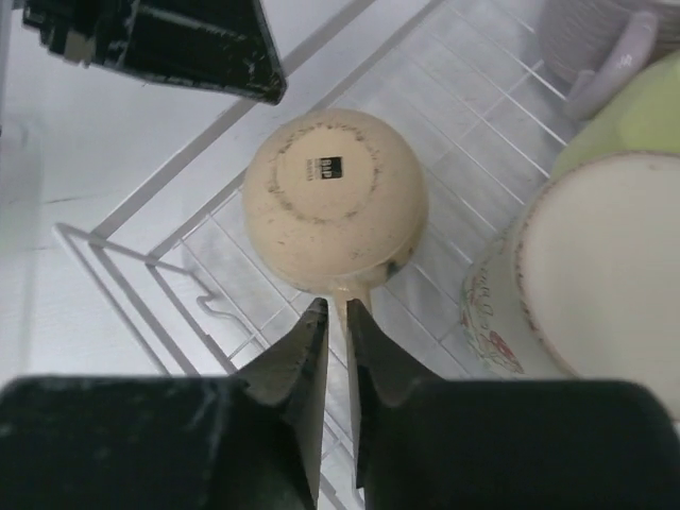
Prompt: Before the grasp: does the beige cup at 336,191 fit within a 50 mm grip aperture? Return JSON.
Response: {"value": false}

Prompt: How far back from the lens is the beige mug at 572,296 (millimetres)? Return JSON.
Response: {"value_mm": 151}

